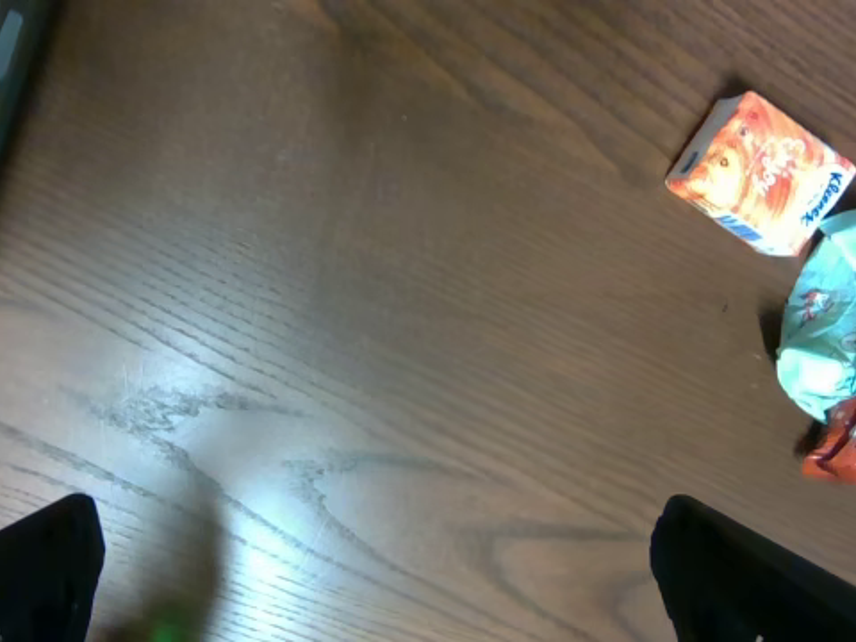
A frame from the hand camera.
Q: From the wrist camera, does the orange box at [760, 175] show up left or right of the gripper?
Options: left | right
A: right
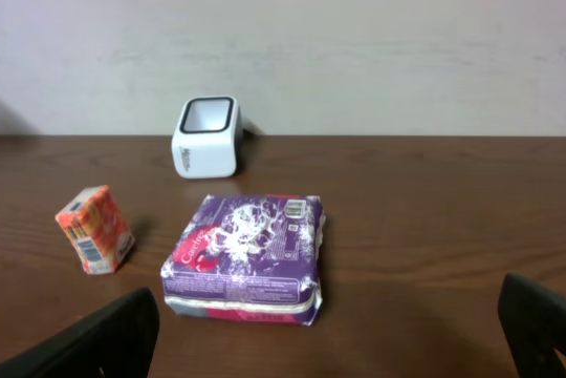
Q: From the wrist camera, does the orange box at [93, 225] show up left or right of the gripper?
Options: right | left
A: left
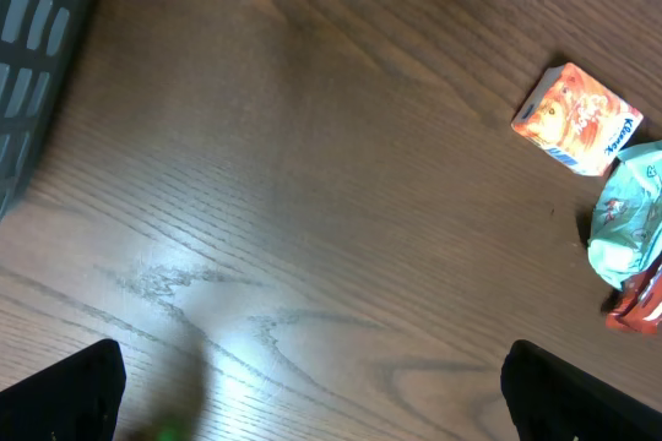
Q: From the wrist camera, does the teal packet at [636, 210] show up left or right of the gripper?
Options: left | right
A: right
